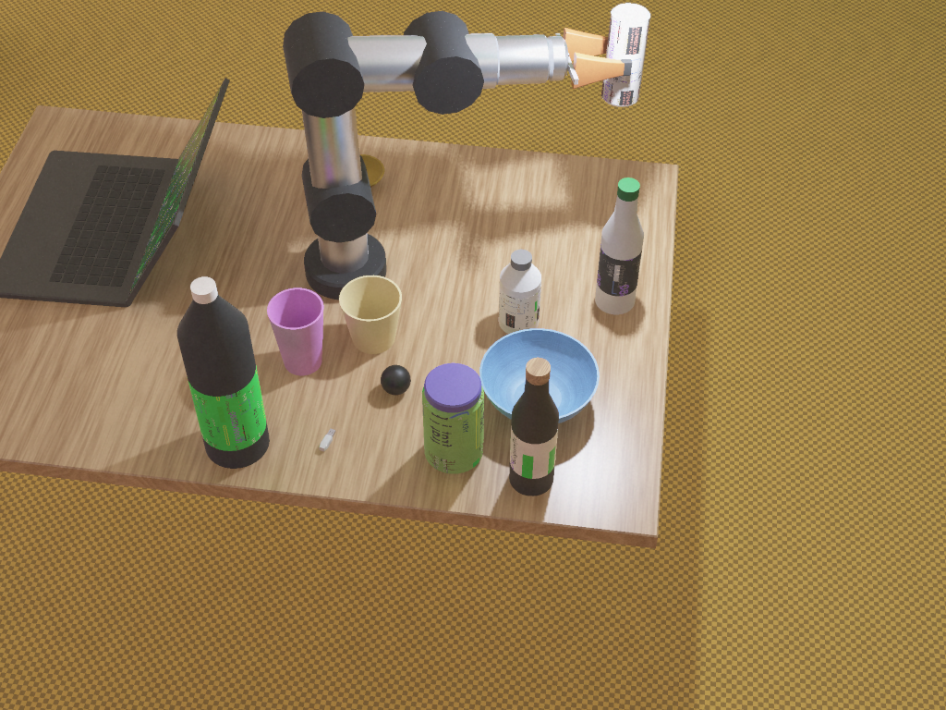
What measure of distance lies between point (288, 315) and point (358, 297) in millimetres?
108

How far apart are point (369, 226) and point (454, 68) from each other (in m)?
0.278

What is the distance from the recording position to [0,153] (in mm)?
3308

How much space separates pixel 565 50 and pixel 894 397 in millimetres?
1371

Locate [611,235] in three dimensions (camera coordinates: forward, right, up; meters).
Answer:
(1.872, 0.195, 0.169)

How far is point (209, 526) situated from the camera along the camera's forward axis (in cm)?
259.1

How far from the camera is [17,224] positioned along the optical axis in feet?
6.833

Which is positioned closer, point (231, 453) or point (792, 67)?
point (231, 453)

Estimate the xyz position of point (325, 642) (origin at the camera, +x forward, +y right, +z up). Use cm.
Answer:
(242.9, -27.0, -52.5)

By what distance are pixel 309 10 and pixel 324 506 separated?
2.264m

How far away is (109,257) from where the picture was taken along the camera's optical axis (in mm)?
2034

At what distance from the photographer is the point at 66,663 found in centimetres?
240.0

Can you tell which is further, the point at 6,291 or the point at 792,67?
the point at 792,67

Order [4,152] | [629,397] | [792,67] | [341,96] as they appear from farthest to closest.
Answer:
[792,67], [4,152], [629,397], [341,96]

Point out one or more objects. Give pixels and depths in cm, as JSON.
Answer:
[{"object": "can", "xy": [626, 47], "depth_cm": 178.9}]

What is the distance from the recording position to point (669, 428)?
2751 millimetres

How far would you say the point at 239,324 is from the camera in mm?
1630

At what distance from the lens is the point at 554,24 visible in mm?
3664
